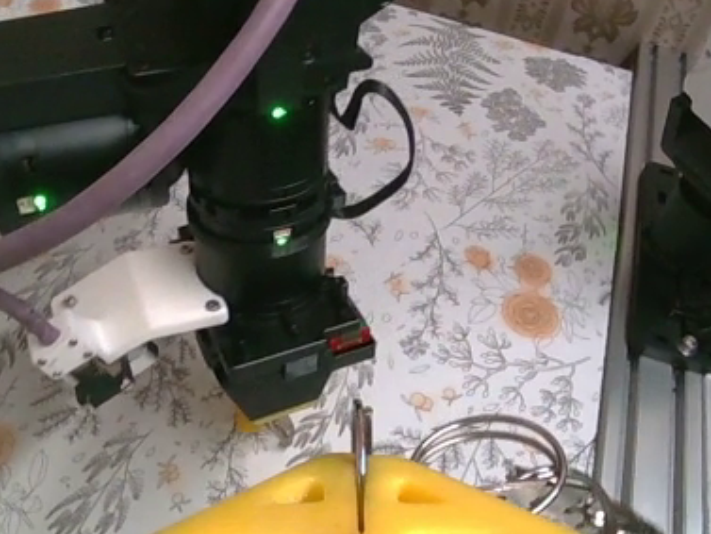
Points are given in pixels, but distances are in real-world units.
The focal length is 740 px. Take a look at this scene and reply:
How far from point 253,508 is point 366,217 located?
1.521 ft

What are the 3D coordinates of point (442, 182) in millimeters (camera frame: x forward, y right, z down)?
(575, 68, -67)

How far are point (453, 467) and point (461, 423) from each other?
0.089 feet

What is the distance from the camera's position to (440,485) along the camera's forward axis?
82 millimetres

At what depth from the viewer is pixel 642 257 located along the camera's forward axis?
533 millimetres

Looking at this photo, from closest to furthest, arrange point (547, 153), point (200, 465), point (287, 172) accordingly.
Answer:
point (287, 172)
point (200, 465)
point (547, 153)

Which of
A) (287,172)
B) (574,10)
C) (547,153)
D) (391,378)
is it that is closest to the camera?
(287,172)

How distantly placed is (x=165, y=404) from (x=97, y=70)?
24.3cm

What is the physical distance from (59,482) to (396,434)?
18.3 centimetres

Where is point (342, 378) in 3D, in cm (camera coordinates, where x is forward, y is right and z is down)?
(44.7, -0.8, 6.6)

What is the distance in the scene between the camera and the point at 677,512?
41.9 centimetres

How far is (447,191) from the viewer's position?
56.7cm

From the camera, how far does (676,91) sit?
70.1 centimetres

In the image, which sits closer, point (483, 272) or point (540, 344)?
point (540, 344)

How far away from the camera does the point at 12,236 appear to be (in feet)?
0.588

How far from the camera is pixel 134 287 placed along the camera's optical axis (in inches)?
11.82

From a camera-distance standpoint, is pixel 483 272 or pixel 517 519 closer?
pixel 517 519

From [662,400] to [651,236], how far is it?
0.126m

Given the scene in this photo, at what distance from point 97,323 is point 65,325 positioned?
0.50 inches

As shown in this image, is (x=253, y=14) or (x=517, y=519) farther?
(x=253, y=14)

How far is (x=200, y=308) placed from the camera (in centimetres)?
30.0

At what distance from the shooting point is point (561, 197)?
0.581m

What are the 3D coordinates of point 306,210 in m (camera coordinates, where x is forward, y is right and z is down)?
(0.286, -0.019, -0.022)
